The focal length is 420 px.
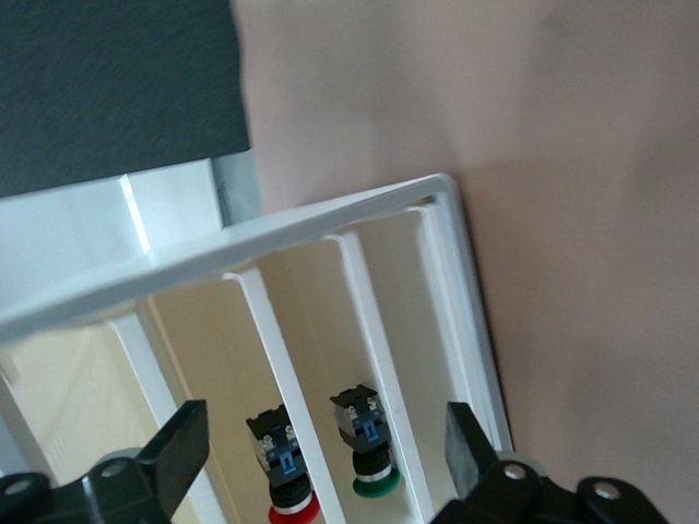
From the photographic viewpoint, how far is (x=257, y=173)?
0.699 meters

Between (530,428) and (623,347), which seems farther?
(530,428)

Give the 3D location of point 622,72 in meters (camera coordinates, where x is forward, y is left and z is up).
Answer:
(0.189, -0.122, 0.088)

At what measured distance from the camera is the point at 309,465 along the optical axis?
10.41 inches

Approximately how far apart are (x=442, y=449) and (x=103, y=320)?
1.032 feet

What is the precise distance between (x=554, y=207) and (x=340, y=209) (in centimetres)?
12.3

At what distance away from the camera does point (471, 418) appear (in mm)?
137

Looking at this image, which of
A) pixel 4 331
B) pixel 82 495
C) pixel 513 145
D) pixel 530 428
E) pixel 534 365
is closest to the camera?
pixel 82 495

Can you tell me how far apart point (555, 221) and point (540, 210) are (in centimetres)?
1.1

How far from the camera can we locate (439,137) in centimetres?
30.3

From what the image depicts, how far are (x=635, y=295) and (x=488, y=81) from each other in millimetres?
146

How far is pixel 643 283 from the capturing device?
20.9 cm

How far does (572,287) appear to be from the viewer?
246mm

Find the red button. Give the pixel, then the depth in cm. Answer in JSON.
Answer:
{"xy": [285, 469], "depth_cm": 29.0}

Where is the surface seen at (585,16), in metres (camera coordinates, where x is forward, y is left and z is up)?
(0.195, -0.108, 0.116)

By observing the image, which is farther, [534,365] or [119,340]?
[534,365]

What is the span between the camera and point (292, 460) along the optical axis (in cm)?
29.0

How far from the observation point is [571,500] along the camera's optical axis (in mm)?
102
